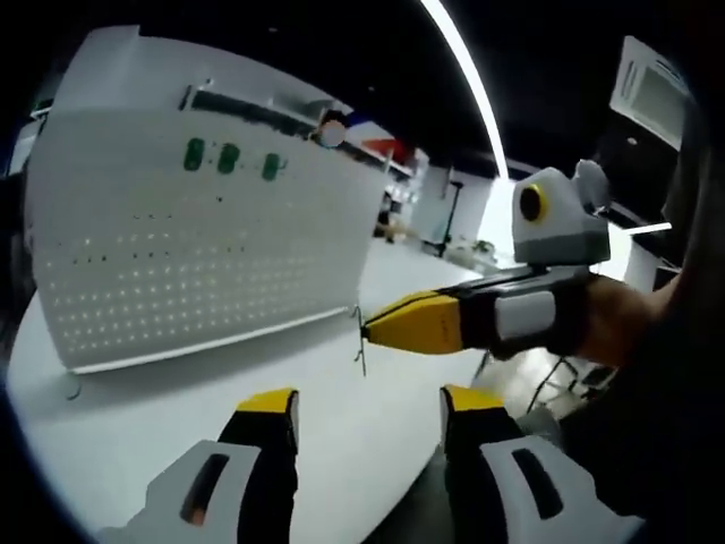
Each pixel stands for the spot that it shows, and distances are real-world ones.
line length point column 274, row 353 to point column 357, row 145:
136.2 in
distance camera to point column 418, row 178:
191.6 in
estimated depth of point column 281, row 134:
12.5 in
camera proximity point column 274, row 353 vs point column 207, row 419:
Point column 207, row 419
3D distance between point column 293, row 271 and point column 281, row 134:
10.2 in
shallower of point column 357, row 145 and point column 346, row 205:
Point column 346, row 205
